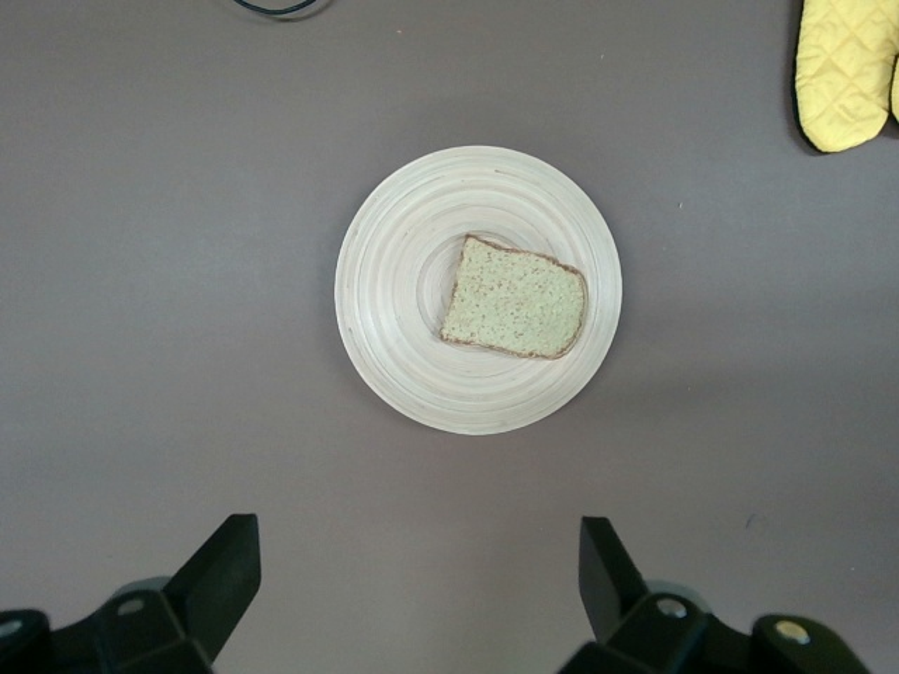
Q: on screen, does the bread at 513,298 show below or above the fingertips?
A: The bread at 513,298 appears above the fingertips in the photo.
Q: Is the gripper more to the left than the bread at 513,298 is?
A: yes
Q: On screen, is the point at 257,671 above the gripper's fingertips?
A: No.
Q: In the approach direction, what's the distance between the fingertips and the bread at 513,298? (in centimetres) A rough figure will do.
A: That'd be 43 centimetres.
